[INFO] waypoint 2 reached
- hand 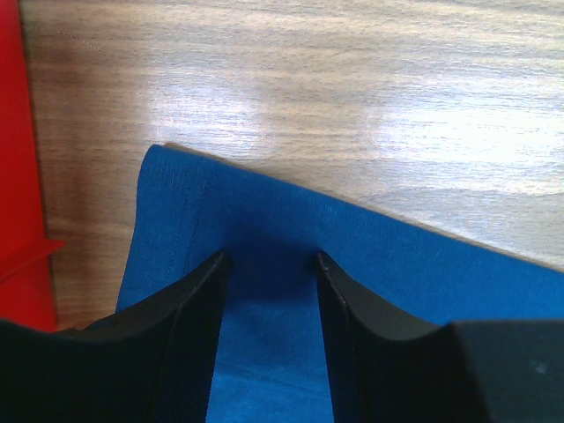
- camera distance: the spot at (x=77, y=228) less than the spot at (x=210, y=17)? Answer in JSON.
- {"answer": false}
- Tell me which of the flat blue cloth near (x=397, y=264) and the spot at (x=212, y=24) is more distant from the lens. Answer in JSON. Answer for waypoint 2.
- {"answer": "flat blue cloth near (x=397, y=264)"}
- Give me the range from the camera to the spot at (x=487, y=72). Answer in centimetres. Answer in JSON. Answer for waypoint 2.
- {"answer_cm": 13.1}
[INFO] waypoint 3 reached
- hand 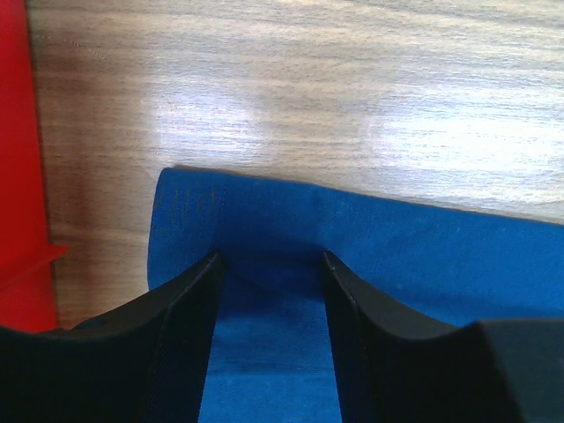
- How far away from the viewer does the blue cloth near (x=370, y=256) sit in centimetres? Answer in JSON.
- {"answer_cm": 15.0}
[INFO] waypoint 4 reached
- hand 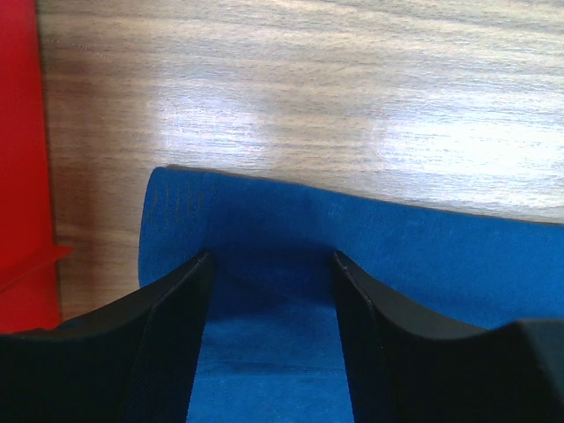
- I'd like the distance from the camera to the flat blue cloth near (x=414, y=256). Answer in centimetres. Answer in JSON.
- {"answer_cm": 14.9}
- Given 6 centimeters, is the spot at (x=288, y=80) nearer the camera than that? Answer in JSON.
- {"answer": false}
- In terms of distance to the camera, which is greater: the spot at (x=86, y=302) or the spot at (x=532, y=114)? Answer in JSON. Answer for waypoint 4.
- {"answer": "spot at (x=86, y=302)"}
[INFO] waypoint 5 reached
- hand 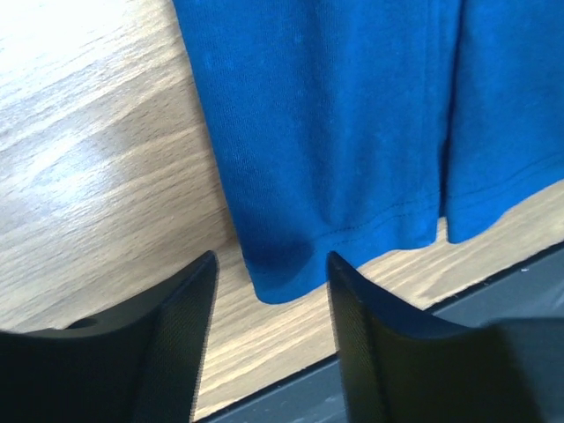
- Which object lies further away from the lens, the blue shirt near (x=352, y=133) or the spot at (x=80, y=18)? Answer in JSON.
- {"answer": "blue shirt near (x=352, y=133)"}
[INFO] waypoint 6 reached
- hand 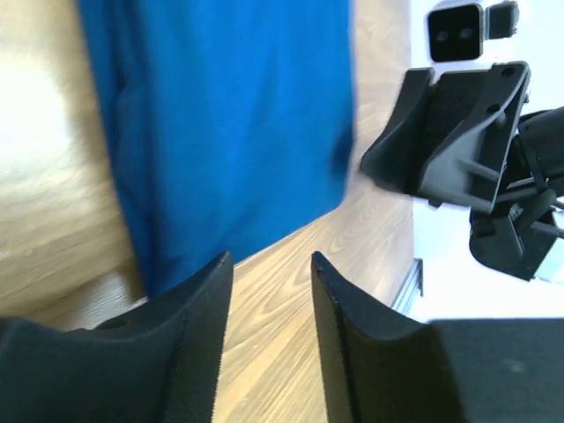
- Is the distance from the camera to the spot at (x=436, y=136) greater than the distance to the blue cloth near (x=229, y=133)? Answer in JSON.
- {"answer": true}
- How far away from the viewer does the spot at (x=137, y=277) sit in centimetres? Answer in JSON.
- {"answer_cm": 15.4}
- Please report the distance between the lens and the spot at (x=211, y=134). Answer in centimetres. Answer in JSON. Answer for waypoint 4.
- {"answer_cm": 14.1}
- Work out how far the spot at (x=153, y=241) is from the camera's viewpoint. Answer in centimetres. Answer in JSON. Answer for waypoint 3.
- {"answer_cm": 15.0}
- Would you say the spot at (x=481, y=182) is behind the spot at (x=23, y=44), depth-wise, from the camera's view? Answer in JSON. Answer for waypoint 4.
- {"answer": true}
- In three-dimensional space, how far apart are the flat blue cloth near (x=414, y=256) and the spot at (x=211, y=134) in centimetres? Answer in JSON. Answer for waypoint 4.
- {"answer_cm": 10.0}
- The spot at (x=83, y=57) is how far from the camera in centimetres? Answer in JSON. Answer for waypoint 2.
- {"answer_cm": 13.2}
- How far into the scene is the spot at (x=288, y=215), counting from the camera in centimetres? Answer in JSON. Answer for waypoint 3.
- {"answer_cm": 14.5}
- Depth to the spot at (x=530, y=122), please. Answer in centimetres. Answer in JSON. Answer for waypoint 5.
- {"answer_cm": 16.3}
